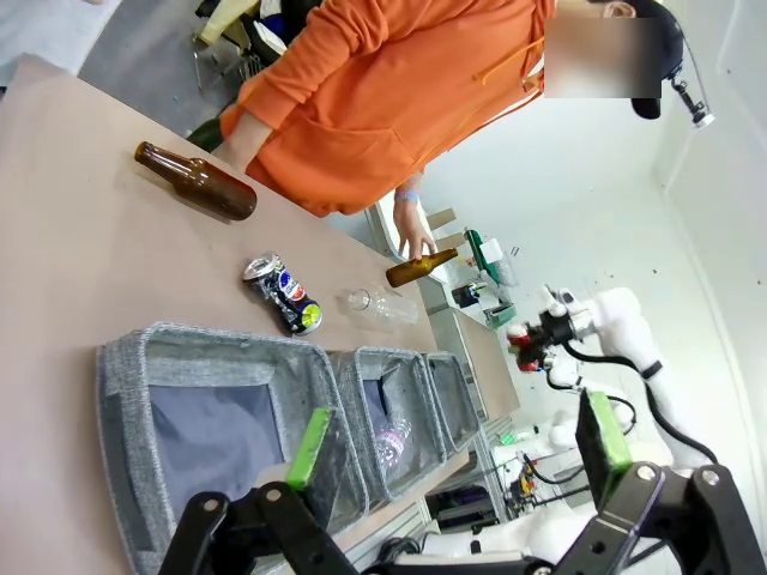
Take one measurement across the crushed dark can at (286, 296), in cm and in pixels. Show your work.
True size: about 13.2 cm
Opposite edges: (253, 260), (315, 328)
Size in the image = sqrt((315 - 253)^2 + (328 - 260)^2) = 92 px
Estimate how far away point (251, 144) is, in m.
0.66
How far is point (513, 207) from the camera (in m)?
3.89
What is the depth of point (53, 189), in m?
0.33
